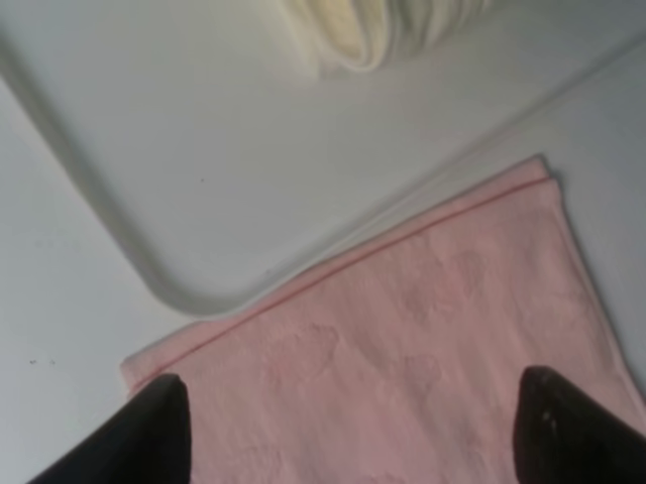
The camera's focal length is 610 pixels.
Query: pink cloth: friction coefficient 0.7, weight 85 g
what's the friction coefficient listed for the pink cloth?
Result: it's listed as 0.7.
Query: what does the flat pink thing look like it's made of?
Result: soft fabric
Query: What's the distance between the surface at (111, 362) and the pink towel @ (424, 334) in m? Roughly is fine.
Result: I'd say 0.16 m.
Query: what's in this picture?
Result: a pink cloth lies flat on a pale surface by a shallow white tray, with a cream folded cloth near the top and dark gripper tips at the bottom.
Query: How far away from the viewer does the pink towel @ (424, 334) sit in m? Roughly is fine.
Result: 0.32 m.
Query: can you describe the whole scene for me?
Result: a pale surface holds a white tray-like thing with a raised rim, and a pink cloth with a faint pattern is spread out along its edge. a cream-colored bit of folded fabric sits at the top of the view. two dark, blurry gripper fingers poke in from the bottom corners.
